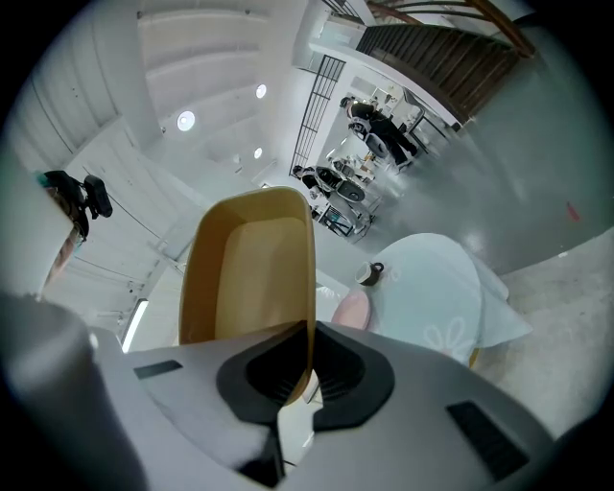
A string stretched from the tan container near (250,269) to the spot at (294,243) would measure 2.2 inches.
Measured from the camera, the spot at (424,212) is 47.6 inches away.
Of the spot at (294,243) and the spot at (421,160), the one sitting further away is the spot at (421,160).
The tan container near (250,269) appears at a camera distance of 5.9 inches.
